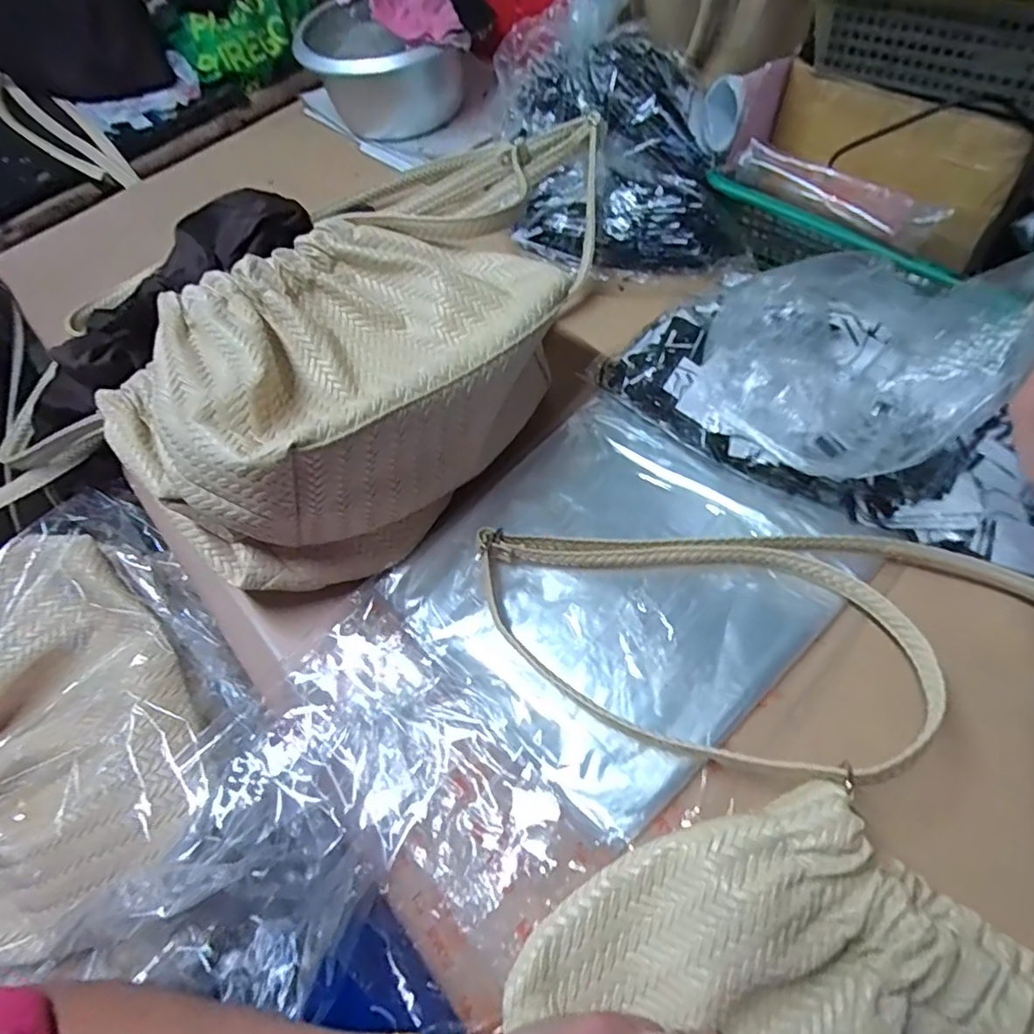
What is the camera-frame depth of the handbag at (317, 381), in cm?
41.7
